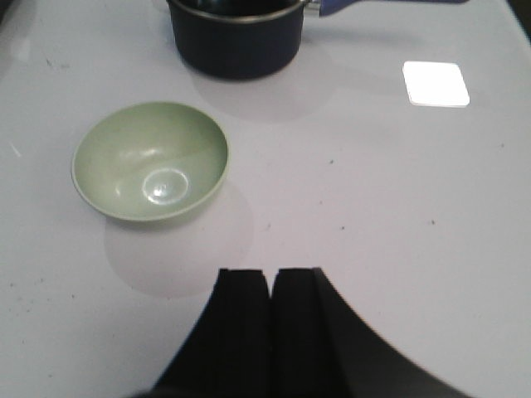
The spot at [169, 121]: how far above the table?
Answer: 3.0 centimeters
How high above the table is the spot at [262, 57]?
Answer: 3.6 centimeters
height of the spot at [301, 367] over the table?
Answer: 25.5 centimeters
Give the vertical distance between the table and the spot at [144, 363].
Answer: 0.0 centimeters
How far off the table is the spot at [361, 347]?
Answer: 25.7 centimeters
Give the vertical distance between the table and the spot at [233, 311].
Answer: 24.8 centimeters
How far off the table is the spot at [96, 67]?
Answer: 0.0 centimeters
